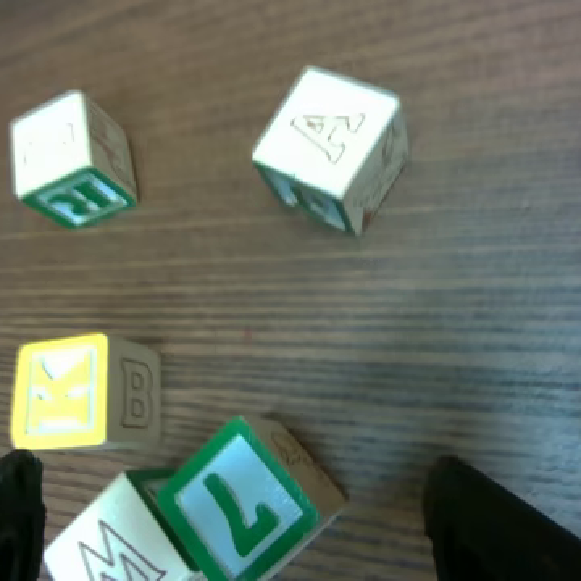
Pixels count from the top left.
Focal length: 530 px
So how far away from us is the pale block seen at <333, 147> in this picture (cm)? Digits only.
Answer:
13.4
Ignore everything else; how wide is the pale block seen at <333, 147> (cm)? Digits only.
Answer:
3.8
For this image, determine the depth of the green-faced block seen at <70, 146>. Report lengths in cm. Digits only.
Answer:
16.8
